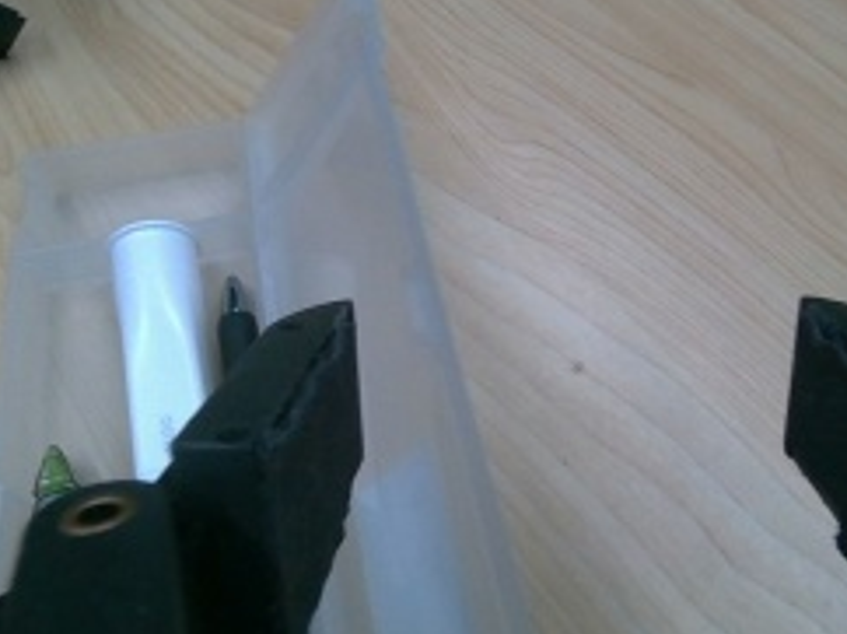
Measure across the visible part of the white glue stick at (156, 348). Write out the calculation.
Physical span ≈ 2.1 cm
Opposite edges: (125, 352), (205, 344)
Span in pixels = √((205 − 125)² + (352 − 344)²) = 80 px
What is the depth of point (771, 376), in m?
0.232
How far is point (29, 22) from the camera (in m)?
0.310
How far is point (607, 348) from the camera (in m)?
0.235
